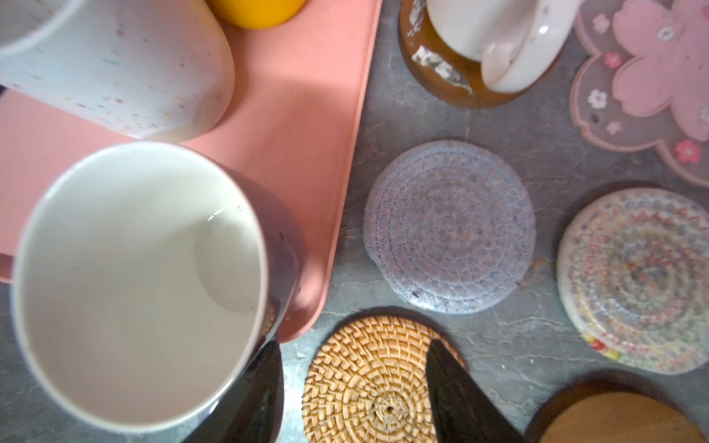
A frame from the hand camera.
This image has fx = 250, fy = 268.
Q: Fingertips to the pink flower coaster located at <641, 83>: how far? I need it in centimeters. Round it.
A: It's 24 centimeters.
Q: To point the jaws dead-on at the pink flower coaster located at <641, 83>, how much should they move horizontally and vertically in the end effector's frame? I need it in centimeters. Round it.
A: The in-plane displacement from the gripper axis to the pink flower coaster located at <641, 83> amounts to 20 centimeters to the right and 9 centimeters up.
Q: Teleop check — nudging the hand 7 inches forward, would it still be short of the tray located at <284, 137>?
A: No
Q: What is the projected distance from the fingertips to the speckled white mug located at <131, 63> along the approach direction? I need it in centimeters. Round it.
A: Around 5 centimeters to go.
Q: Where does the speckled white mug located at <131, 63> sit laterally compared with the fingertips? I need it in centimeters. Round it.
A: For the speckled white mug located at <131, 63>: 9 centimeters to the left.
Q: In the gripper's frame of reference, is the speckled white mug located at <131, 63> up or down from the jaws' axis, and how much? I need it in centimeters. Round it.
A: The up/down move of the end effector in its own frame that lines it up with the speckled white mug located at <131, 63> is 9 centimeters up.
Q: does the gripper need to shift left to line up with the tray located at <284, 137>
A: Yes
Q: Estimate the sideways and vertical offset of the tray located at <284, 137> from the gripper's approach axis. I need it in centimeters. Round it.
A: To center the tray located at <284, 137> on the tool axis, the gripper moves 4 centimeters to the left and 6 centimeters up.
